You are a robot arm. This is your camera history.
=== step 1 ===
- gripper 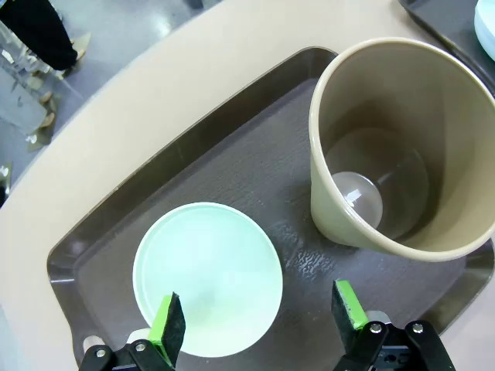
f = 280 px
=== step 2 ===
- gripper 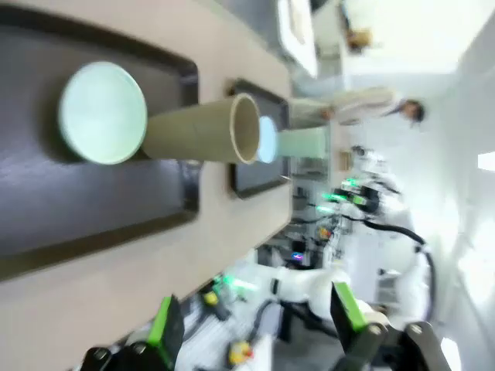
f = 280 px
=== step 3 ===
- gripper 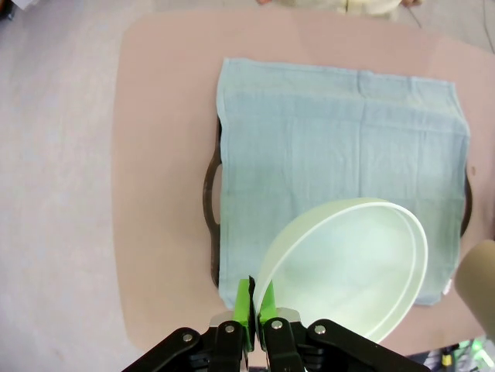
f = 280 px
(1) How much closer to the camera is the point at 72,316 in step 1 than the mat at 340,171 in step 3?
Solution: 14.6 centimeters.
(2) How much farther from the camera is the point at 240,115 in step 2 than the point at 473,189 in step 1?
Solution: 27.9 centimeters.
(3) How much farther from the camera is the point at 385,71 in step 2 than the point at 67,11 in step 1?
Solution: 225.3 centimeters.
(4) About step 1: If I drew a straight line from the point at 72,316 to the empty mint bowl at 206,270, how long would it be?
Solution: Around 17.1 centimeters.
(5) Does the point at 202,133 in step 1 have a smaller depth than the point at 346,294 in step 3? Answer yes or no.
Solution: No.
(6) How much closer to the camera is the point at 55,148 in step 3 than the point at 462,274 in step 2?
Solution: 209.0 centimeters.
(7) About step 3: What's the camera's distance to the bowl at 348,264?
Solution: Around 18.6 centimeters.
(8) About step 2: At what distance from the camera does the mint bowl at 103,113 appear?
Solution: Around 31.2 centimeters.
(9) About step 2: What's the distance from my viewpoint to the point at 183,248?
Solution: Around 55.6 centimeters.
